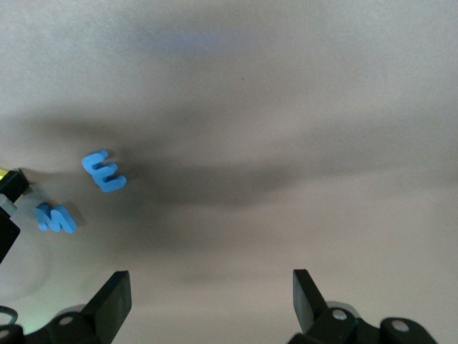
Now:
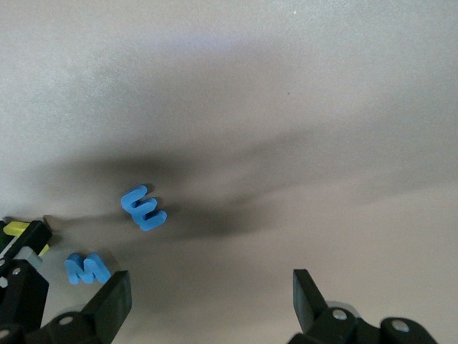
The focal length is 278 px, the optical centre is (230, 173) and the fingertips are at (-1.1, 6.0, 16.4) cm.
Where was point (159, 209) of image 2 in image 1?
[119, 174]
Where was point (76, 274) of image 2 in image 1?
[45, 223]
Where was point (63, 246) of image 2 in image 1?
[34, 196]
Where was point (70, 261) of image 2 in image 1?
[39, 210]
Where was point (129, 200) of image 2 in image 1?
[90, 162]
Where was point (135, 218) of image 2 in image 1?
[96, 180]
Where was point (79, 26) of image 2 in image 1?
out of view
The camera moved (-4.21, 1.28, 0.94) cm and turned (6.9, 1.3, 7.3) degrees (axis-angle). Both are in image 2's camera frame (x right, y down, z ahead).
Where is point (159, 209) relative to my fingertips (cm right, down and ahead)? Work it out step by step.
In image 1: (119, 174)
Lens distortion: small
Without the rotation = (119, 174) rotated by (-6.9, -1.3, -7.3) degrees = (114, 223)
Shift in x = 114 - 159 = -45 px
Pixels from centre = 114 - 230 = -116 px
Depth = (focal length * move right - pixels from centre * move ahead) / shift = (278 * (-4.21) - (-116) * 0.94) / (-45) = (-1170.38 - (-109.04)) / (-45) = -1061.34 / (-45) = 23.6 cm
Right of the camera = (x - centre x) * depth / focal length = (159 - 230) * 23.6 / 278 = -6.0 cm
Down from the camera = (y - centre y) * depth / focal length = (209 - 173) * 23.6 / 278 = 3.1 cm
Offset = (right, down, depth) - fingertips = (-6.0, 3.1, 23.6) - (-1.1, 6.0, 16.4) = (-4.9, -2.9, 7.2) cm
Between the fingers? no
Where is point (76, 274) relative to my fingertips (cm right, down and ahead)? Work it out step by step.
In image 1: (45, 223)
Lens distortion: small
Without the rotation = (45, 223) rotated by (-6.9, -1.3, -7.3) degrees = (39, 285)
Shift in x = 39 - 76 = -37 px
Pixels from centre = 39 - 230 = -191 px
Depth = (focal length * move right - pixels from centre * move ahead) / shift = (278 * (-4.21) - (-191) * 0.94) / (-37) = (-1170.38 - (-179.54)) / (-37) = -990.84 / (-37) = 26.8 cm
Right of the camera: about -15.0 cm
Down from the camera: about 9.9 cm
Offset = (right, down, depth) - fingertips = (-15.0, 9.9, 26.8) - (-1.1, 6.0, 16.4) = (-13.9, 3.9, 10.4) cm
Between the fingers? no
